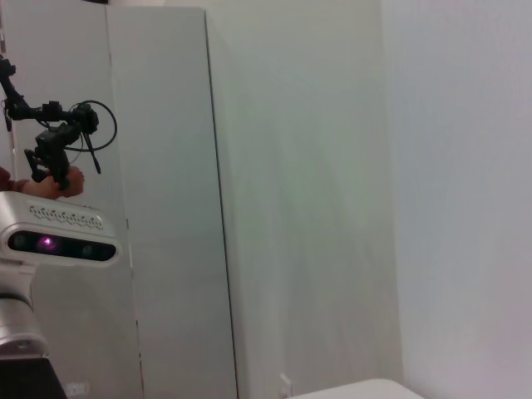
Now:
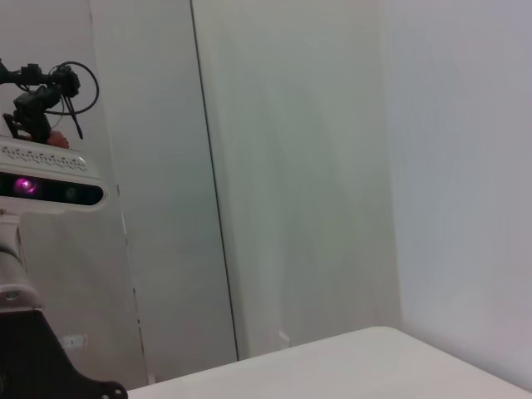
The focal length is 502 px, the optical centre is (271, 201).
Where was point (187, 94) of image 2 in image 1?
[200, 132]
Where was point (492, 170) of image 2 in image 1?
[490, 233]
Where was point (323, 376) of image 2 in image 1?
out of view
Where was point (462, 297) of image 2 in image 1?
[461, 355]
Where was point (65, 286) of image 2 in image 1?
[69, 317]
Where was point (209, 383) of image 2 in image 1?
out of view
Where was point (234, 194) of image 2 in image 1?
[241, 232]
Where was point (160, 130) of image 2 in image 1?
[172, 166]
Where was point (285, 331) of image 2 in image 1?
[286, 373]
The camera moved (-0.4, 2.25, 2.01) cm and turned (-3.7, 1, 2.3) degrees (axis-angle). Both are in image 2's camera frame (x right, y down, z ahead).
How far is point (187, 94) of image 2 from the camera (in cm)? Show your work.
Same point in image 1: (200, 132)
Lens distortion: small
Corrected for the turn = (200, 132) rotated by (3.7, -1, -2.3) degrees = (187, 102)
Disparity in y = 102 - 94 = 8 px, too small to triangulate
Depth by eye ≈ 176.3 cm
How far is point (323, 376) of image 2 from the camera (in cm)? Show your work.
Same point in image 1: out of view, so can't triangulate
Depth by eye ≈ 62.2 cm
